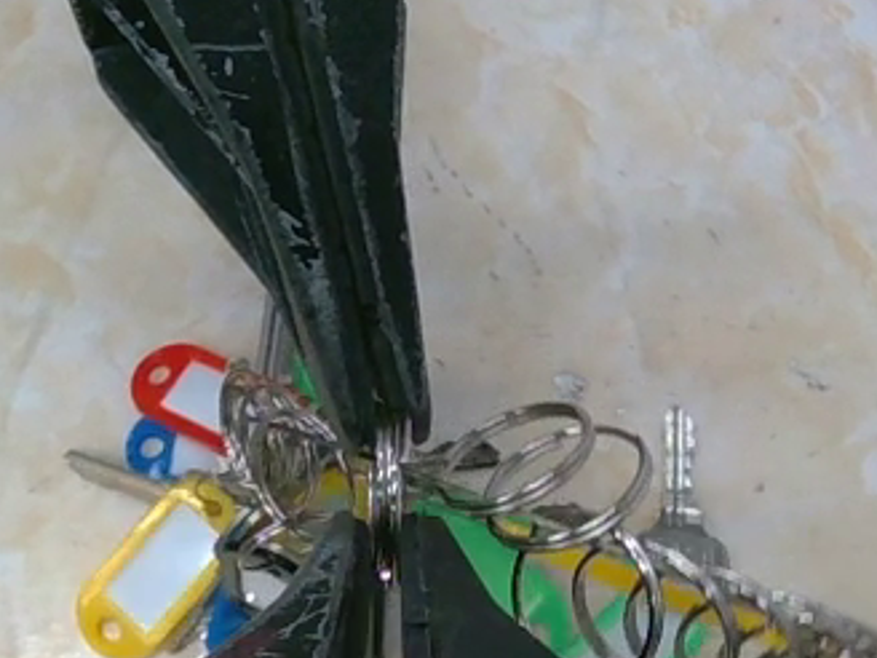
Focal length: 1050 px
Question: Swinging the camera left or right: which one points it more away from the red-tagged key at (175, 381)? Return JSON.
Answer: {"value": "right"}

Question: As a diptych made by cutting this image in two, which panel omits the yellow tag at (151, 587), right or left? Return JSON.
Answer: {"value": "right"}

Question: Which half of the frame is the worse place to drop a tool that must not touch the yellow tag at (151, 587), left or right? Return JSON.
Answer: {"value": "left"}

